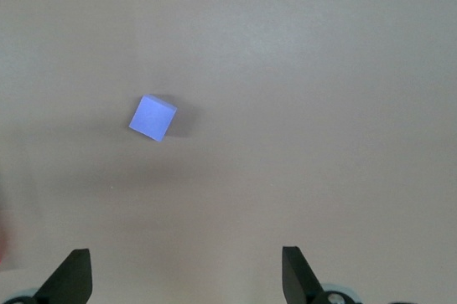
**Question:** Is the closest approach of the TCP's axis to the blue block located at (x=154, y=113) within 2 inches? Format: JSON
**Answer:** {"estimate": false}

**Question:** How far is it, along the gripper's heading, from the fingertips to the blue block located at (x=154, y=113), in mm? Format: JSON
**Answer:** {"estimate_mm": 390}

